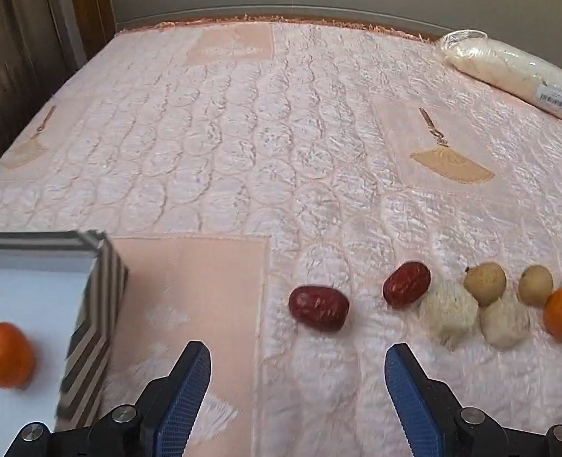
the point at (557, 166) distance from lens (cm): 26.0
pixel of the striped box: (99, 306)
